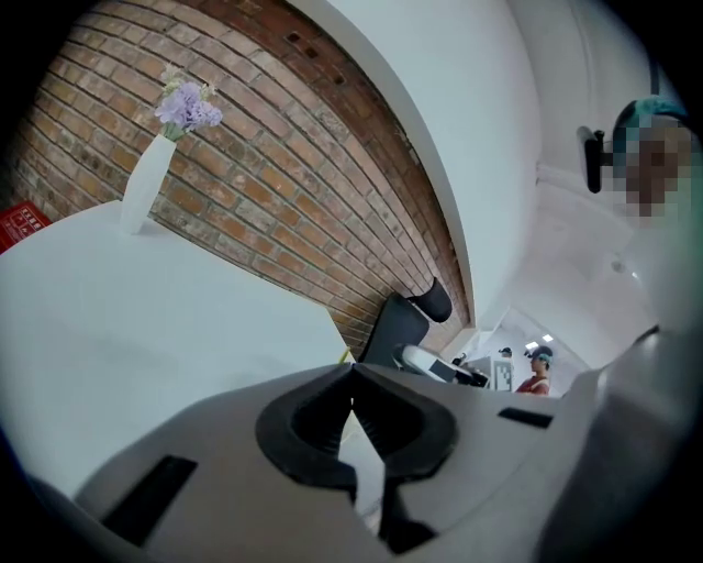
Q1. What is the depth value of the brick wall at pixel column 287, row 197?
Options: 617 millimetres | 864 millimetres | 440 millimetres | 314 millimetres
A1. 440 millimetres

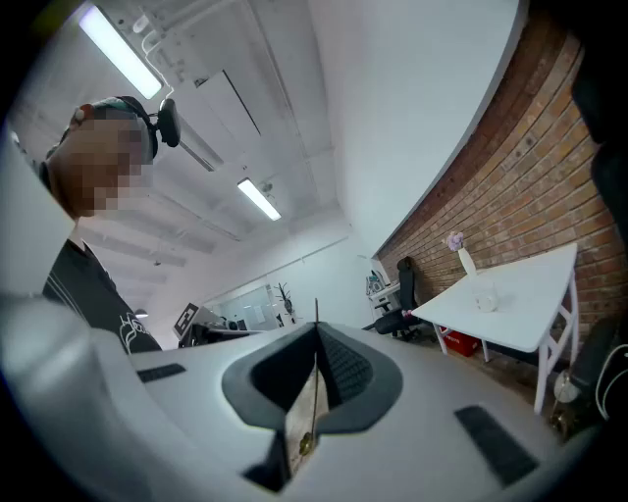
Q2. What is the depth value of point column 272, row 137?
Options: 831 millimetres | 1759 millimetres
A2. 1759 millimetres

